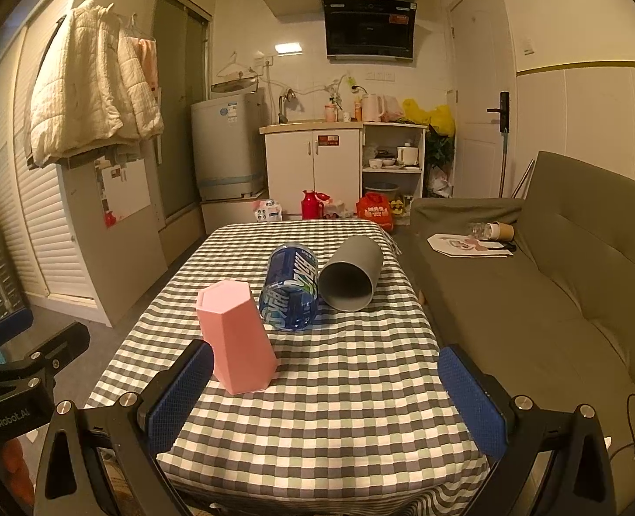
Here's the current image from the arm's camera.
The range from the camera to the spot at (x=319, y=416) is 21 centimeters.
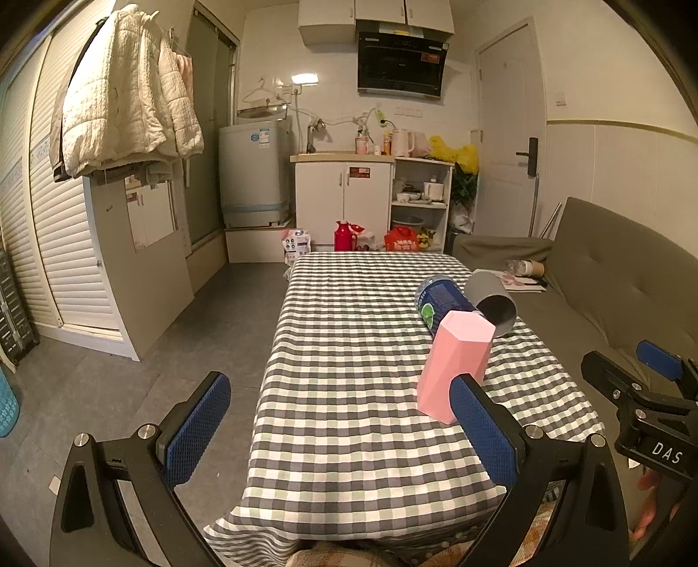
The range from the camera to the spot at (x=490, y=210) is 180 centimeters.
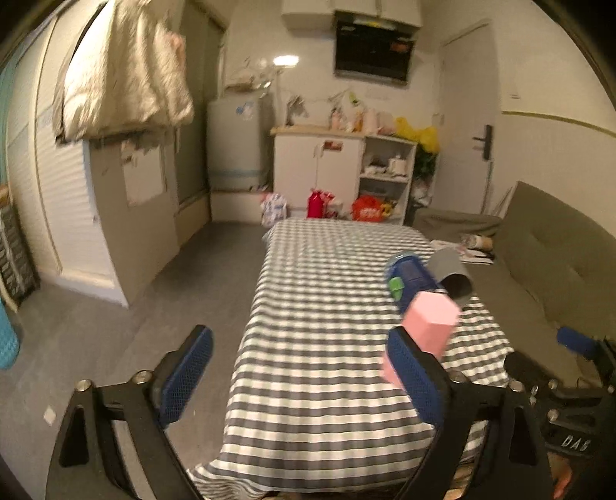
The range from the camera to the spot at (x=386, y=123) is 176 centimeters.
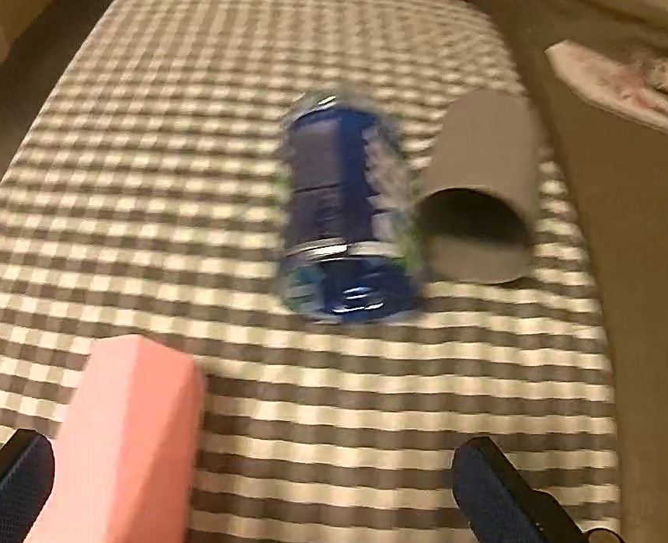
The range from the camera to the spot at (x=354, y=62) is 37 centimeters.
